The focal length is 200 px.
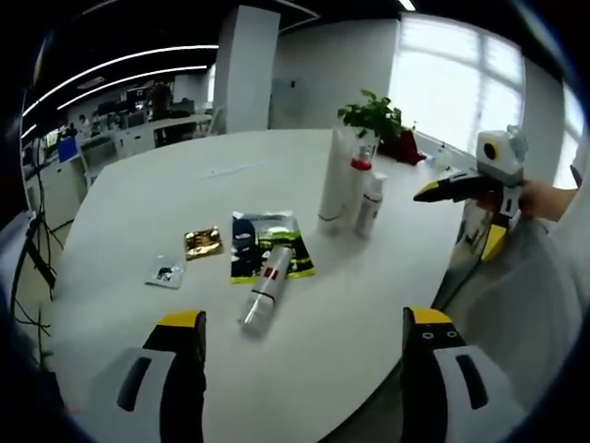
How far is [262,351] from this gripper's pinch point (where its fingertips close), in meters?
0.109

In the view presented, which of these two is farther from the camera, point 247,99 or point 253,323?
point 247,99

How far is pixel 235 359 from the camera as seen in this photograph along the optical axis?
161 mm

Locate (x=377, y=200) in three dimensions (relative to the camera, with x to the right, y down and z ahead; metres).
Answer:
(0.128, -0.034, 0.301)

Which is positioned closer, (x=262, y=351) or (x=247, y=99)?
(x=262, y=351)

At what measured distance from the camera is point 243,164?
0.602m

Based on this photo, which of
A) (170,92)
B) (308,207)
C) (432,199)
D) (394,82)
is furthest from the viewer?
(170,92)

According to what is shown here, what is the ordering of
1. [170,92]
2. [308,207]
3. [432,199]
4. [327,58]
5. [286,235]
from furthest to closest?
[170,92]
[327,58]
[308,207]
[286,235]
[432,199]

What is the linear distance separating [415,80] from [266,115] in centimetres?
232.7

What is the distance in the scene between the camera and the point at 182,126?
93.57 inches

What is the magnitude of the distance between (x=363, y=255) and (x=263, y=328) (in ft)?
0.663

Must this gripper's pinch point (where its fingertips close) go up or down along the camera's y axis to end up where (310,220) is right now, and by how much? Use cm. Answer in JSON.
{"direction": "up", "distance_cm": 5.3}

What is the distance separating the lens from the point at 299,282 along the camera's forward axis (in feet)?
0.849

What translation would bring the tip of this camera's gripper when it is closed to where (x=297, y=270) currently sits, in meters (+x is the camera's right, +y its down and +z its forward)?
(0.000, 0.020, 0.150)

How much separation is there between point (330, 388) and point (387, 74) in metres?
2.928

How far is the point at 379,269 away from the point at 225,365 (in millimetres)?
261

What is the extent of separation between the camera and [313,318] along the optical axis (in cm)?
21.5

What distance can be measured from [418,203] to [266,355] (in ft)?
1.864

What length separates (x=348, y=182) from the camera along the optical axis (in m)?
0.313

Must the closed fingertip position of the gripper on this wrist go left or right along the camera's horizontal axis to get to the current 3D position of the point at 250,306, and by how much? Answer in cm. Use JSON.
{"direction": "left", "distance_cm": 5.2}

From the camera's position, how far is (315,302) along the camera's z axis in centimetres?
23.6

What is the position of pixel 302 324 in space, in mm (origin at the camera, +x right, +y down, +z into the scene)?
(4, 121, 208)

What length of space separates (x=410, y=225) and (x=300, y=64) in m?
3.616

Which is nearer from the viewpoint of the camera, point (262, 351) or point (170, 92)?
point (262, 351)

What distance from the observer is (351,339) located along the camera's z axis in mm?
194

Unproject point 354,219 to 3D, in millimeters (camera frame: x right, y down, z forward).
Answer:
(105, -4, 363)

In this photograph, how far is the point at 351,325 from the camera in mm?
210
